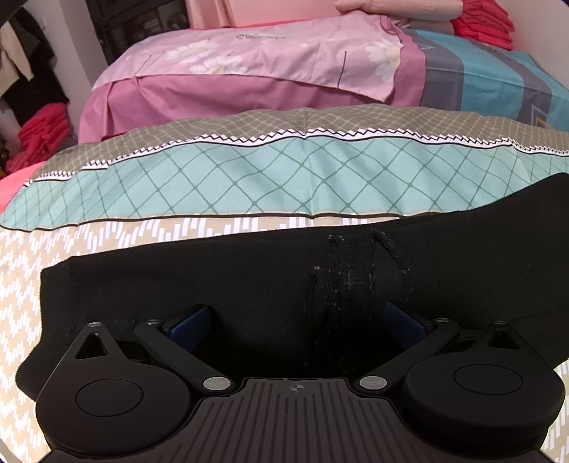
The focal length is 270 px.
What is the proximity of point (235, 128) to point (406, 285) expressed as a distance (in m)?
0.217

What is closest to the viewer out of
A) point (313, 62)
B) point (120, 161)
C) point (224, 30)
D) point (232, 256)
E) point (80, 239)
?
point (232, 256)

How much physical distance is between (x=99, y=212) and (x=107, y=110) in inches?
26.00

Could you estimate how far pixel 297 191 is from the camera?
0.198 meters

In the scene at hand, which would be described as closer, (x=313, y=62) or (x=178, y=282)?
(x=178, y=282)

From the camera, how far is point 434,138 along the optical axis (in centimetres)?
22.0

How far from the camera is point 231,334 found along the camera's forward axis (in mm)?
130

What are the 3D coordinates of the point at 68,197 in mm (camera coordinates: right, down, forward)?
(-266, -52, 224)

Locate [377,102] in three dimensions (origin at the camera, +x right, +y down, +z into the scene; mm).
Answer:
(217, -361, 598)

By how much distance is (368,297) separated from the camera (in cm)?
13.5

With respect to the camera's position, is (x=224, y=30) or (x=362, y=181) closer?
(x=362, y=181)

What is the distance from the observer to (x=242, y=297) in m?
0.139

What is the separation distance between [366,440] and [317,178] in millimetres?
182

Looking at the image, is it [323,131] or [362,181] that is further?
[323,131]

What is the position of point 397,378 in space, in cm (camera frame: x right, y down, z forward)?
(2.9, 3.8, 6.2)

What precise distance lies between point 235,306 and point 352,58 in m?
0.642

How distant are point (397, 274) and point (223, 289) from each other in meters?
0.097

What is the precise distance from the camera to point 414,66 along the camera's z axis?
0.518 metres

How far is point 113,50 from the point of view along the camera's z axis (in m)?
1.106

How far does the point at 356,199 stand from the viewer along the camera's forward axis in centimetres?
19.0

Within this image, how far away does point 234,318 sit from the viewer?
0.134m

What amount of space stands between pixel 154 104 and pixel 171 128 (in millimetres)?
475

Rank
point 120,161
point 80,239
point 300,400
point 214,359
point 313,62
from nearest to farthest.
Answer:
point 300,400, point 214,359, point 80,239, point 120,161, point 313,62
